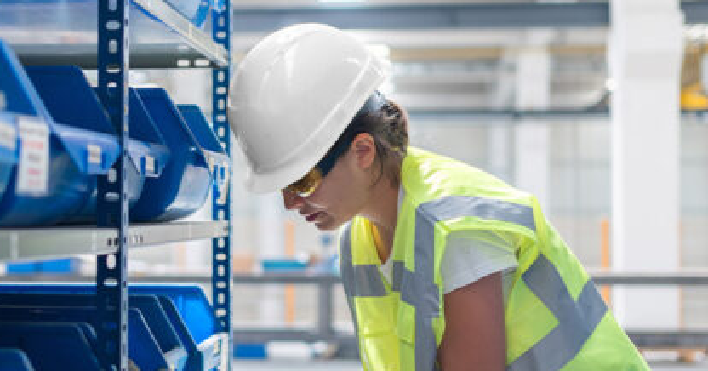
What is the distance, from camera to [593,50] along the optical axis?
627 inches

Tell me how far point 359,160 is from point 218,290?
119 centimetres

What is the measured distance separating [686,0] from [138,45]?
7.24m

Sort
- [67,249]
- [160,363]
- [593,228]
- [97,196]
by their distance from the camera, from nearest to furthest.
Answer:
[67,249] < [97,196] < [160,363] < [593,228]

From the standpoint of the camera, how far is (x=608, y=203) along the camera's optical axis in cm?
2059

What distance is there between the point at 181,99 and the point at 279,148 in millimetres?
12558

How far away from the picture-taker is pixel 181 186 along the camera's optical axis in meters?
2.35

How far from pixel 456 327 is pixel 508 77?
16501 mm

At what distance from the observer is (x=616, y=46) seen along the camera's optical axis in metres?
8.92

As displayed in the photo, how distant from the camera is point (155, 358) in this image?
2.33 metres

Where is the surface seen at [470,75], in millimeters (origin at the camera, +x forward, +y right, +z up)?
(19068, 2121, 2009)

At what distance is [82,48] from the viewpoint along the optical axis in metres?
2.78

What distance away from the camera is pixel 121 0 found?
197 cm

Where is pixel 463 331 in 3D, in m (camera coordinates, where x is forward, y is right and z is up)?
(1.84, 0.19, -0.26)

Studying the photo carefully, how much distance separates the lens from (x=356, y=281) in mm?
2205

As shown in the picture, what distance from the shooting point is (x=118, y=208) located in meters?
1.91

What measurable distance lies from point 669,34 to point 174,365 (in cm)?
735

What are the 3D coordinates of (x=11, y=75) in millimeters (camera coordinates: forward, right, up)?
(1509, -514, 165)

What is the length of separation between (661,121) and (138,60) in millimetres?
6849

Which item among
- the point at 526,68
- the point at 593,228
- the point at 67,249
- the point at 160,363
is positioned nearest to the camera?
the point at 67,249

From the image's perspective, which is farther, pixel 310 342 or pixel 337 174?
pixel 310 342

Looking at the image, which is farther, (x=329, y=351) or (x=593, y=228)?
(x=593, y=228)

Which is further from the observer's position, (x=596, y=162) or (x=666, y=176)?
(x=596, y=162)
